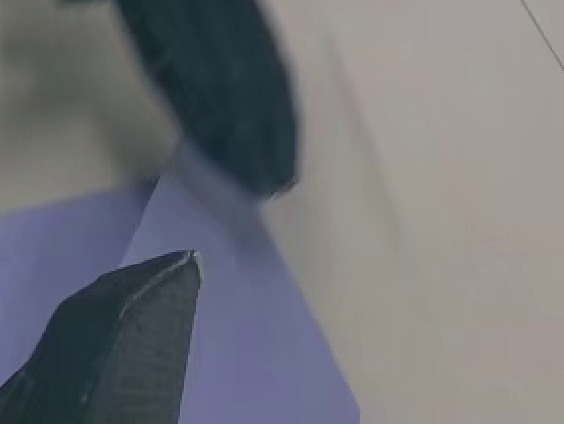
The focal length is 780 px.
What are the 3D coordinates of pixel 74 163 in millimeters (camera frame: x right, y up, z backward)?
(-54, 13, -211)

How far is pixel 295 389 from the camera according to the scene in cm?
18.5

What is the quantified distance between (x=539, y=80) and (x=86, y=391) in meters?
0.352

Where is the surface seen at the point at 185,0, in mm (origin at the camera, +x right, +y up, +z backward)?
(-21, 47, -174)

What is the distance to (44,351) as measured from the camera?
0.073 m

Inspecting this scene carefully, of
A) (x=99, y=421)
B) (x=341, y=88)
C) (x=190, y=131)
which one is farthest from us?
(x=341, y=88)

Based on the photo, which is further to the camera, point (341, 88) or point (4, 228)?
point (341, 88)

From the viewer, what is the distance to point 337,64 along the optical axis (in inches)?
11.71

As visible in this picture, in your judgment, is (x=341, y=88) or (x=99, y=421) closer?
(x=99, y=421)

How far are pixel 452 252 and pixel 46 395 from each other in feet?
0.661

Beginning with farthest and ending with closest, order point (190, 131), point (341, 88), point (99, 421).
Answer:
point (341, 88) → point (190, 131) → point (99, 421)

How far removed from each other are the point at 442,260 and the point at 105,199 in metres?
0.108

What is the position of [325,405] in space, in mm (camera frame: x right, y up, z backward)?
(11, -46, -186)

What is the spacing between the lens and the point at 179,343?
9.6 centimetres

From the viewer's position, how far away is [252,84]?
17.9cm

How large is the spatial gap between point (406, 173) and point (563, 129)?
119 millimetres

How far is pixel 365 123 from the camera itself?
0.919ft

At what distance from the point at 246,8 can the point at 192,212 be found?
0.054 meters

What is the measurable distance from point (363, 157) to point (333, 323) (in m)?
0.077

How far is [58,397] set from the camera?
68 mm

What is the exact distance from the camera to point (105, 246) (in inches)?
7.60

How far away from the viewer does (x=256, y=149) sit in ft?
0.583

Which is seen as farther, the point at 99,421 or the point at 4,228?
the point at 4,228
